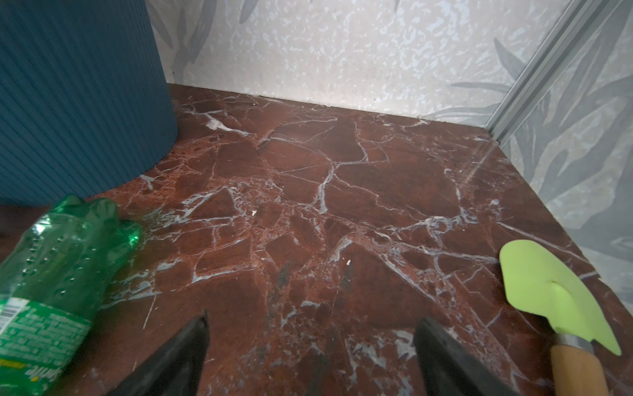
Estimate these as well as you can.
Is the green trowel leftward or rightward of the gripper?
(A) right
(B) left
(A)

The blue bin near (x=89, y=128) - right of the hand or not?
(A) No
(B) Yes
(A)

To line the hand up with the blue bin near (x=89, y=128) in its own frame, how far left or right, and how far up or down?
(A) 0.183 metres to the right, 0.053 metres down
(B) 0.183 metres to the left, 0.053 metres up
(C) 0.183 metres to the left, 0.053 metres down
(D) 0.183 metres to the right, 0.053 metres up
(B)

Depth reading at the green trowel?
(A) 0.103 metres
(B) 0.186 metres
(B)

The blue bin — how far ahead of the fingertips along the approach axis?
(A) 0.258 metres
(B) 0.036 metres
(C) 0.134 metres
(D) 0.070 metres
(C)

